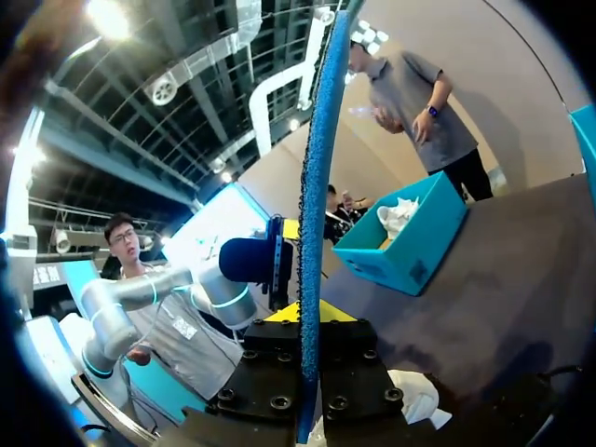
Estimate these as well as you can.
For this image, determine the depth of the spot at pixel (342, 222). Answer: The camera is 1.75 metres from the spot at pixel (342, 222).
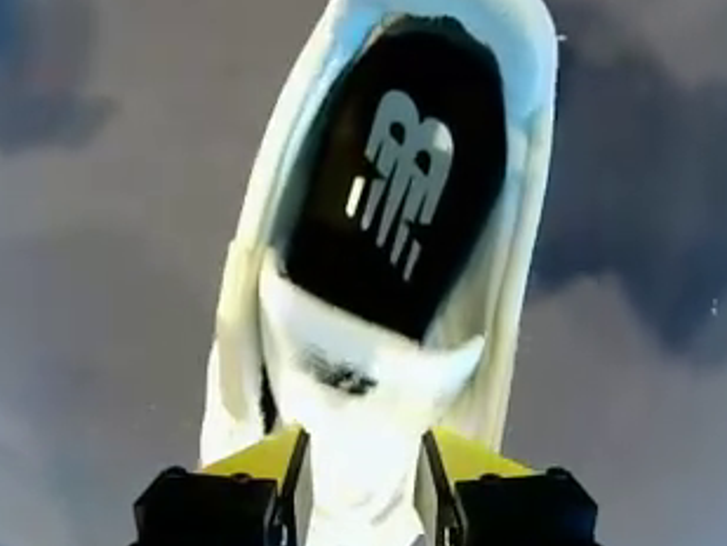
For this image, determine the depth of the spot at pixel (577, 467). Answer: The camera is 0.24 metres from the spot at pixel (577, 467).
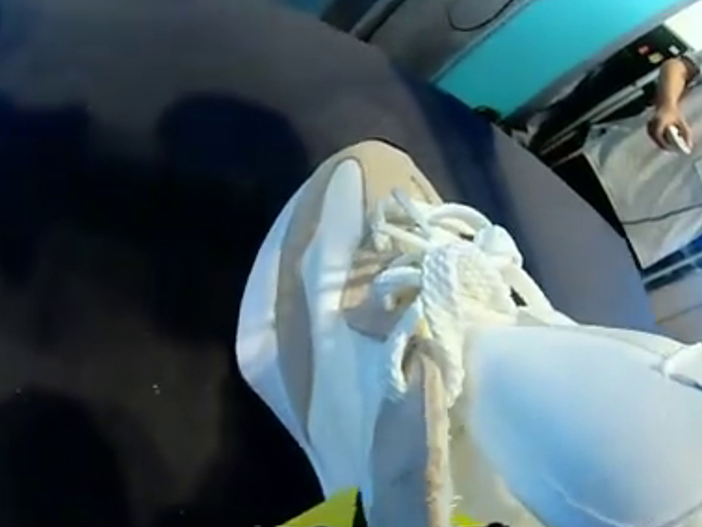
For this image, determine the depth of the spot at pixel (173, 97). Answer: The camera is 0.21 metres from the spot at pixel (173, 97).
